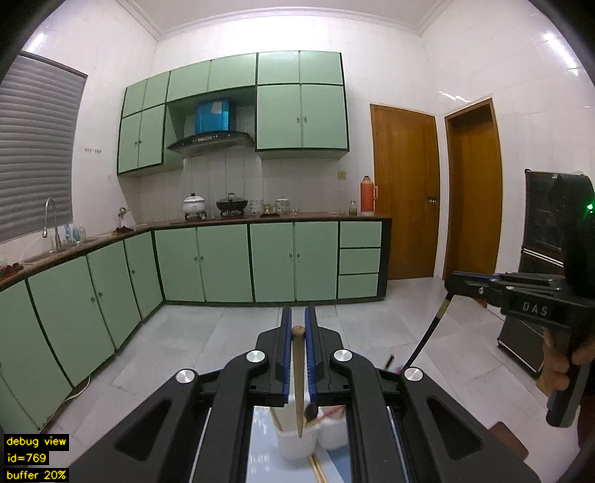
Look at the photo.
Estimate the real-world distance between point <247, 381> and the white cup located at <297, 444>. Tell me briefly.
Roughly 0.34 meters.
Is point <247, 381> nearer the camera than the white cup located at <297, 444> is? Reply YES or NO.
YES
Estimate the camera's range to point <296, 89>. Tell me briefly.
About 1.62 meters from the camera.
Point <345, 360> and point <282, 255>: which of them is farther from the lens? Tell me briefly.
point <282, 255>
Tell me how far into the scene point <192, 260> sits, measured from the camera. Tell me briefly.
The depth is 1.88 meters.
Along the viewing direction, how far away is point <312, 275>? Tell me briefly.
Roughly 1.93 meters from the viewpoint.
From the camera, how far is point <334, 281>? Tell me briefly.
It's 1.95 meters away.
